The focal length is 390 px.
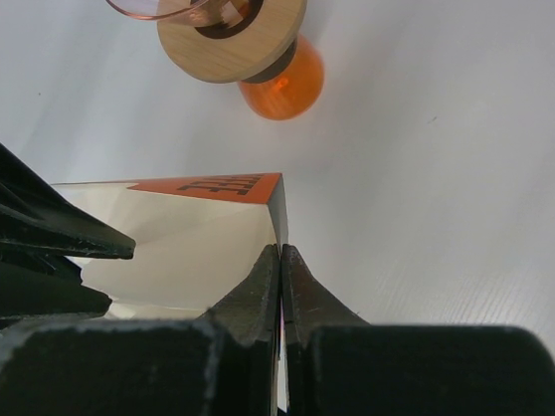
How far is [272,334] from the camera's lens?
73mm

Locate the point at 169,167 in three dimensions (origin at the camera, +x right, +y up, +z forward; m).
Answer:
(-0.124, 0.046, 0.449)

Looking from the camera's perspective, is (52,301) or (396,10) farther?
(396,10)

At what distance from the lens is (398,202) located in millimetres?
361

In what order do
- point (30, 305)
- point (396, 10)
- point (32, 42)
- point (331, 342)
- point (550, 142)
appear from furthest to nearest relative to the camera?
point (32, 42) > point (396, 10) > point (550, 142) > point (30, 305) > point (331, 342)

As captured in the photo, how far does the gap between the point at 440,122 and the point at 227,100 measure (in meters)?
0.23

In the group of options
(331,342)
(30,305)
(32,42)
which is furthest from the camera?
(32,42)

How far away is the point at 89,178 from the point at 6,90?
8.46 inches

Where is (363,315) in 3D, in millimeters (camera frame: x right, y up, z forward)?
(79, -100, 357)

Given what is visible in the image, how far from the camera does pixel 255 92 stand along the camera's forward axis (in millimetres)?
377

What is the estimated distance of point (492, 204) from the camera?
335 mm

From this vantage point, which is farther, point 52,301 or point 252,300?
point 52,301

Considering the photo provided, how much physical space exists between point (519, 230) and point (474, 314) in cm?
8.2

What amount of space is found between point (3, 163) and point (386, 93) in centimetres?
33.1

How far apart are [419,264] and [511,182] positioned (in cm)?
10.6

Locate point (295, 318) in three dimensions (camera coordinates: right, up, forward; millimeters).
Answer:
(4, -23, 80)

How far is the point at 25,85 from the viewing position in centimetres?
54.7

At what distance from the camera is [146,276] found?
0.678 feet

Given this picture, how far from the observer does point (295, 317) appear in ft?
0.26

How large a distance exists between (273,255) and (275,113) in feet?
0.96

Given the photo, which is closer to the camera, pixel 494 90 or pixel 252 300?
pixel 252 300

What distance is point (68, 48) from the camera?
531 millimetres

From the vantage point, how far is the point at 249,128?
423 millimetres
